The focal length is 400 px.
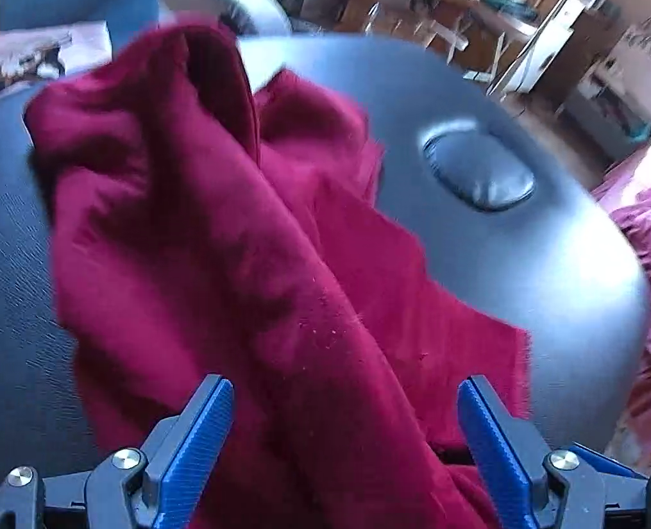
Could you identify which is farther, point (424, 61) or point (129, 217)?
point (424, 61)

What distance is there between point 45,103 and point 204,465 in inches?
10.40

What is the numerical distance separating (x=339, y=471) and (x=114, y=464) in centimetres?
10.5

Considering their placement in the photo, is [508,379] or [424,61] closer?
[508,379]

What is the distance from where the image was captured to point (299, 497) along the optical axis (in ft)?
0.53

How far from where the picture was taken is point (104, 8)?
1.905ft

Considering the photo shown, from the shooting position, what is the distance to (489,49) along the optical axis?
142.4cm

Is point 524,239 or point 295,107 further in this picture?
point 524,239

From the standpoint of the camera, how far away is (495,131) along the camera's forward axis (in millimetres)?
454

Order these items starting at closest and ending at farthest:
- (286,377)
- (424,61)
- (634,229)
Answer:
1. (286,377)
2. (424,61)
3. (634,229)

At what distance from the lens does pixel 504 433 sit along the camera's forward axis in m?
0.08

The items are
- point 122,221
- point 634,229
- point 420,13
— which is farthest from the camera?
point 420,13

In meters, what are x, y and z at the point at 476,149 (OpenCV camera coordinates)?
(0.170, -0.131, 0.409)

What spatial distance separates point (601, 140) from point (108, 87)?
90.62 inches

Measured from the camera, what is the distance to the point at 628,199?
744 millimetres

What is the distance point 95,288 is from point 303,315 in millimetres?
106

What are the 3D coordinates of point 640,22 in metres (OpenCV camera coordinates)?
(1.679, -1.334, 1.297)

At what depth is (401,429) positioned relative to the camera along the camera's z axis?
5.73 inches

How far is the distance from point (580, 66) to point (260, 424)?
7.997 feet

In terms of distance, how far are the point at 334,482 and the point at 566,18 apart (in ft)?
6.75

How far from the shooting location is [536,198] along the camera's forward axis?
1.310ft

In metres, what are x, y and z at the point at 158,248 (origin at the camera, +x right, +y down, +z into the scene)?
(-0.087, -0.008, 0.191)

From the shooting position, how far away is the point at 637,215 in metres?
0.67
